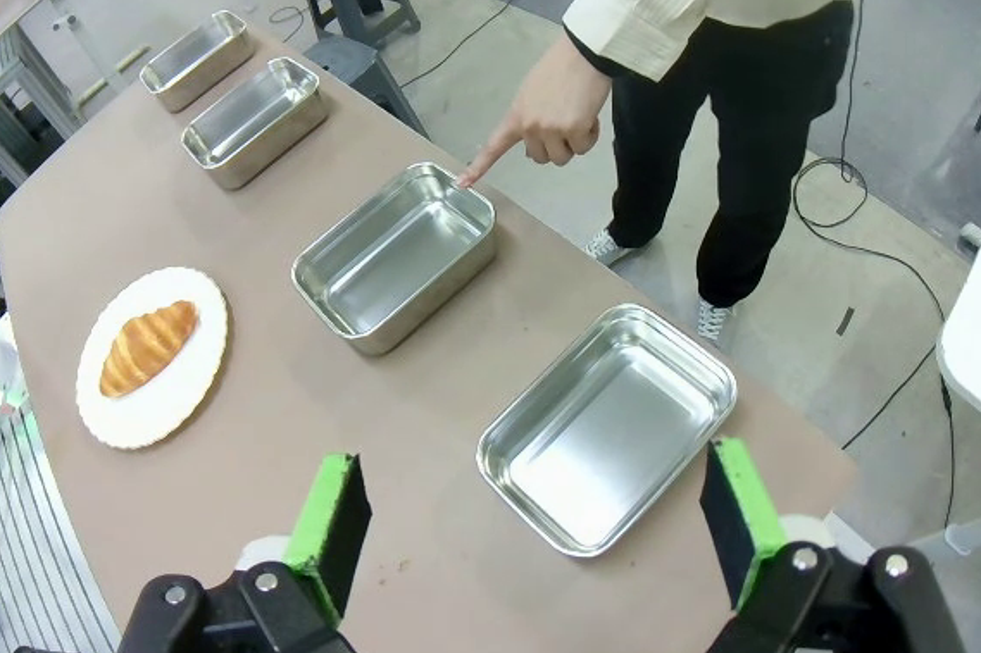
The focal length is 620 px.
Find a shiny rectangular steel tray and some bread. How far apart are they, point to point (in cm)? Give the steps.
Shiny rectangular steel tray: pixel (614, 421), depth ≈ 50.1 cm
Bread: pixel (150, 340), depth ≈ 59.6 cm
Offset in the image plane ≈ 47.3 cm
Depth offset = 59.6 - 50.1 = 9.5 cm
Distance = √(offset in the image plane² + depth offset²) = √(47.3² + 9.5²) = 48.2 cm
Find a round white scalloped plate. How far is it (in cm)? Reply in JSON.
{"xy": [131, 421], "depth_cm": 57.3}
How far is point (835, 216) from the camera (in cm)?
156.0
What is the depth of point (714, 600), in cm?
41.0
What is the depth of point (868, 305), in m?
1.414
